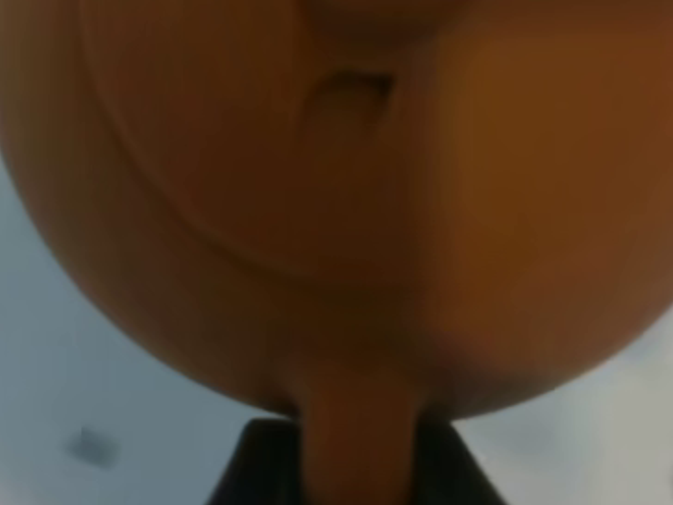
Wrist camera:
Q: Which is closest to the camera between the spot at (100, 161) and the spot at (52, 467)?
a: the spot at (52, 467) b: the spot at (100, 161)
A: b
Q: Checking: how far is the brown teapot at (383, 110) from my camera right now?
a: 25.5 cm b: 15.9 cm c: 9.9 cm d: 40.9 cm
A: c
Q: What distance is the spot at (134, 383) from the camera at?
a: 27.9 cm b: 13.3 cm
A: a
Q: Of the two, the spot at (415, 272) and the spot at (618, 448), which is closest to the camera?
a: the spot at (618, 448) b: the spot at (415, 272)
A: b
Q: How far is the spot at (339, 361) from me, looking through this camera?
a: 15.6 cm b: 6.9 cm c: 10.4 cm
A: c
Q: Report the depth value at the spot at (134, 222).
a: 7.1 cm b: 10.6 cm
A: b
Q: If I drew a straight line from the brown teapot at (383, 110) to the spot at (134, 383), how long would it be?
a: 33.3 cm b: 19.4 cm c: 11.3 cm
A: b
